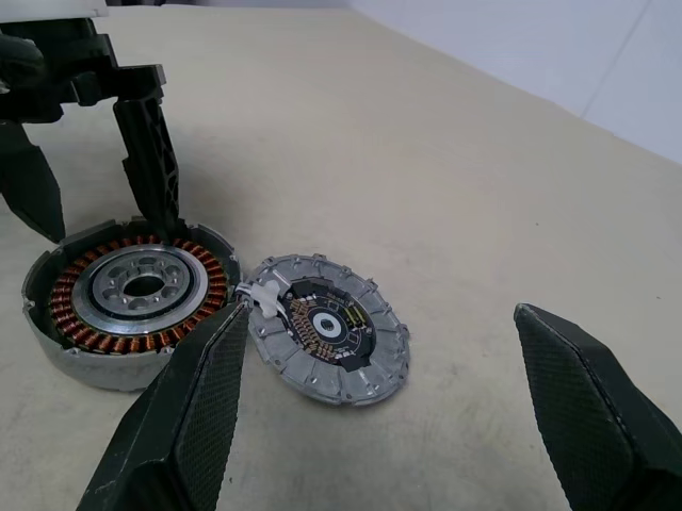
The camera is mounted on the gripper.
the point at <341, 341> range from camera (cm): 18.8
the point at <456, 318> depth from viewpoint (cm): 22.5
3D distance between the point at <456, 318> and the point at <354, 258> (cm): 6.7
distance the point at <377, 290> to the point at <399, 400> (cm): 6.6
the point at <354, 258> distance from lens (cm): 24.9
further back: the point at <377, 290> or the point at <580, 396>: point at <377, 290>
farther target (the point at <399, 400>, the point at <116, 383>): point at <399, 400>
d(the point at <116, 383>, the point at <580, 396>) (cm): 15.3
